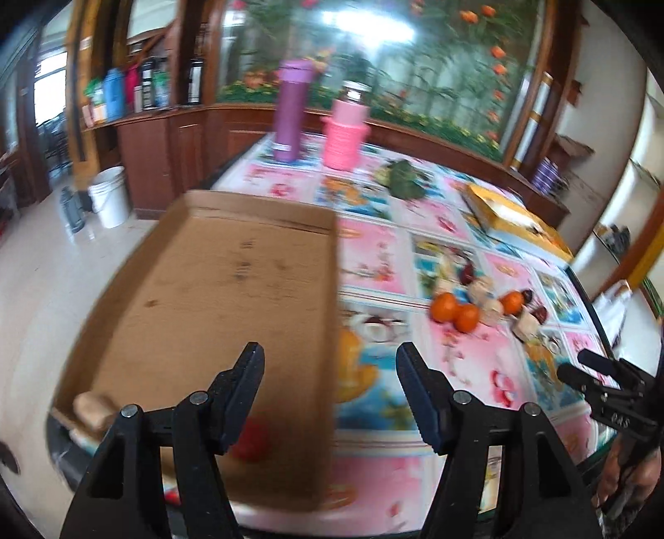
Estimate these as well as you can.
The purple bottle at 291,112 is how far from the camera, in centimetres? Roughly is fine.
41 centimetres

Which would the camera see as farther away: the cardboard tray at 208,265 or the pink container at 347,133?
the pink container

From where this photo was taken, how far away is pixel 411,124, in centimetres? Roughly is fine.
117 centimetres

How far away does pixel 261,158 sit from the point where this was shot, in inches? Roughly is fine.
19 inches

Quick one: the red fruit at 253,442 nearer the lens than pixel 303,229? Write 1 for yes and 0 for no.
1

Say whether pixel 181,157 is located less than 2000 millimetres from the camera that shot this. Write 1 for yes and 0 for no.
1

